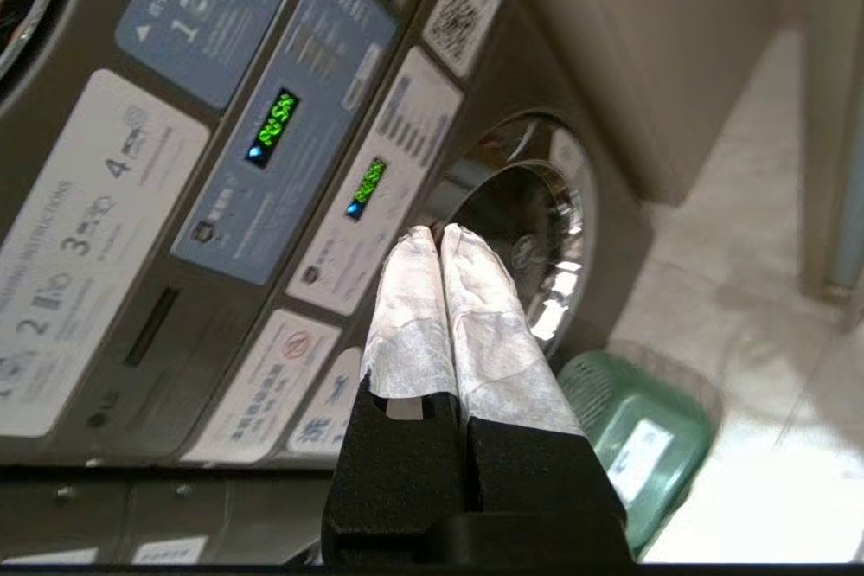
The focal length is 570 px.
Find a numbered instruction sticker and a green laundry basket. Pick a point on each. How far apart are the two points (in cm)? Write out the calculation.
Numbered instruction sticker: at (131, 144), depth ~ 41.0 cm
Green laundry basket: at (634, 430), depth ~ 117.2 cm
Offset across the image ~ 81.1 cm
Depth offset = 117.2 - 41.0 = 76.2 cm
Distance = sqrt(offset across the image**2 + depth offset**2) = sqrt(81.1**2 + 76.2**2) = 111.3 cm
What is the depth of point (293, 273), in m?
0.554
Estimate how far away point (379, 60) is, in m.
0.541
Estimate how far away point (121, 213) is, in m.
0.422
